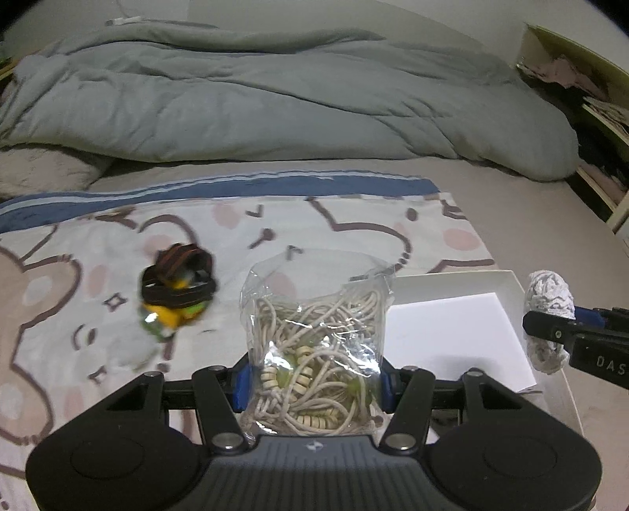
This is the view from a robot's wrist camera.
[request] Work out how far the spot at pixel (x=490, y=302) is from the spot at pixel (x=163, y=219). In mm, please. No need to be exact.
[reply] 486
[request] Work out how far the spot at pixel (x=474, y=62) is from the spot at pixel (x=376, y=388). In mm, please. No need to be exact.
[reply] 1168
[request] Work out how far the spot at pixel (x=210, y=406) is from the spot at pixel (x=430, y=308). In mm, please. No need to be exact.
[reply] 342
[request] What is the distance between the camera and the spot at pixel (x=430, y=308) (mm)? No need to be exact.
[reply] 364
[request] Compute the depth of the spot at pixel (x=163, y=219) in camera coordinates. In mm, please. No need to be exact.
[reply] 364
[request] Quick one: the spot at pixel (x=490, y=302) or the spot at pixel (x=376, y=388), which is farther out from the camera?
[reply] spot at pixel (x=490, y=302)
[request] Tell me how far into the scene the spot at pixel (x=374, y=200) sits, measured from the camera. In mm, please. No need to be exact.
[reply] 461
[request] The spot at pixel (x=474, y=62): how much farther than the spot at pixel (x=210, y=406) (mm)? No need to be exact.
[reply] 623
